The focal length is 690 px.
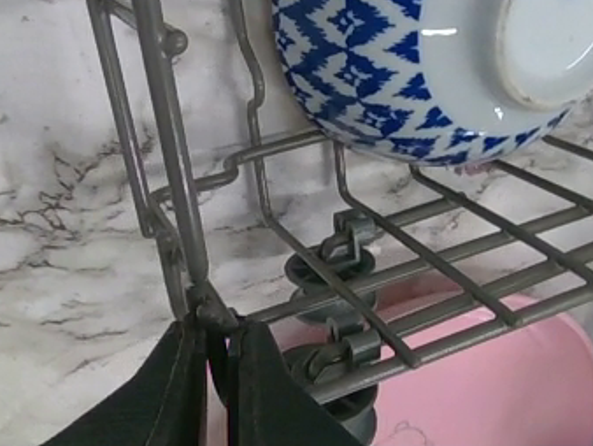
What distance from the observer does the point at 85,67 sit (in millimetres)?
198

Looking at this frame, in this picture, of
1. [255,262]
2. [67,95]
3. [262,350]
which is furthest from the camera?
[255,262]

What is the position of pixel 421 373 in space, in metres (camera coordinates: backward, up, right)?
(-0.304, -0.066, 0.055)

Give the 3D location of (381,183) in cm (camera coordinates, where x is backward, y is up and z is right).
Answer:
(-25.9, 1.4, 3.1)

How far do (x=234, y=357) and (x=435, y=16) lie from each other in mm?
93

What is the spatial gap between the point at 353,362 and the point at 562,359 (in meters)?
0.202

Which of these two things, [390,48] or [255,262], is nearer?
[390,48]

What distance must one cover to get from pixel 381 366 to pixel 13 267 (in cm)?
12.6

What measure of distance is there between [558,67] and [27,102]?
0.144 metres

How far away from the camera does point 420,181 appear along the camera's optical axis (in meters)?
0.259

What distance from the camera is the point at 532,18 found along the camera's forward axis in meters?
0.167

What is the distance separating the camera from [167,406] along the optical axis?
0.092m

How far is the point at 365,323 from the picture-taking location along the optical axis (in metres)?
0.162

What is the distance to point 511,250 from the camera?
0.294 metres

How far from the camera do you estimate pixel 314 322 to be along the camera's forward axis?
0.166m

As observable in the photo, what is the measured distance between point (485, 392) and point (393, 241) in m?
0.107

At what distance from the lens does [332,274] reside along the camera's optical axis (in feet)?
0.583

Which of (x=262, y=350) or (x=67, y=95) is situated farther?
(x=67, y=95)

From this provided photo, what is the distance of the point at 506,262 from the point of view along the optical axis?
29.6cm

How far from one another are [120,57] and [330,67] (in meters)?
0.065

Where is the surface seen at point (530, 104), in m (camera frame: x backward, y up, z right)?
(-0.177, 0.030, 0.059)

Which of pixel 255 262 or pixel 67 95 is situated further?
pixel 255 262

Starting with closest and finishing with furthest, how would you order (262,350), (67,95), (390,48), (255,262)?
(262,350) → (390,48) → (67,95) → (255,262)
